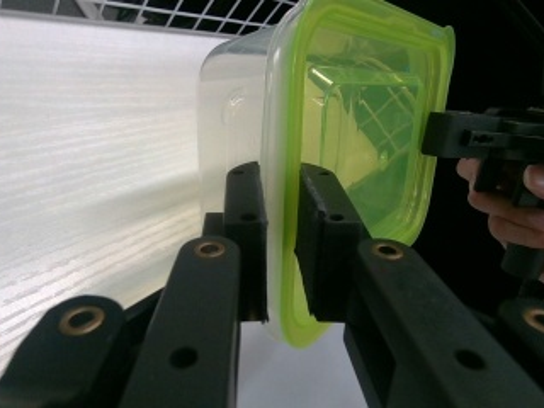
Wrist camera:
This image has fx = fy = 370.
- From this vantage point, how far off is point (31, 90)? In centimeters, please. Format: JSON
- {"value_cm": 34.9}
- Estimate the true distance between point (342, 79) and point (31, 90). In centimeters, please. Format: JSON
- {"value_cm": 31.9}
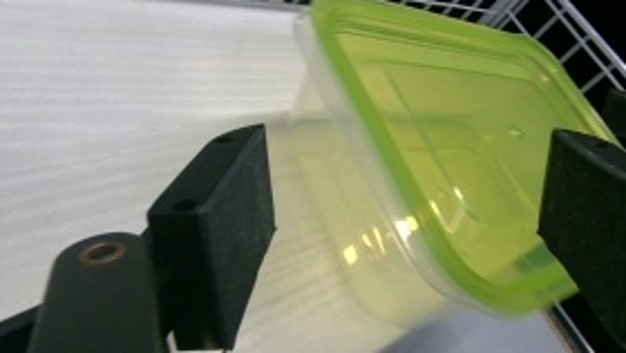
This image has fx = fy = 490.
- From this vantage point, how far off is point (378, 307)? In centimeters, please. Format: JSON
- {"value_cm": 40.9}
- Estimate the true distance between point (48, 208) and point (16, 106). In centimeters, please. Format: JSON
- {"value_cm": 8.0}
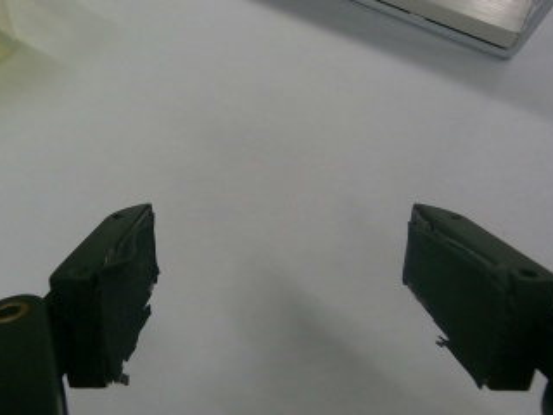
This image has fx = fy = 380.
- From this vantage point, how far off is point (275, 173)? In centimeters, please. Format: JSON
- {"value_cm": 17.8}
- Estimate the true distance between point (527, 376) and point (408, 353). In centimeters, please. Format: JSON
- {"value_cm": 7.2}
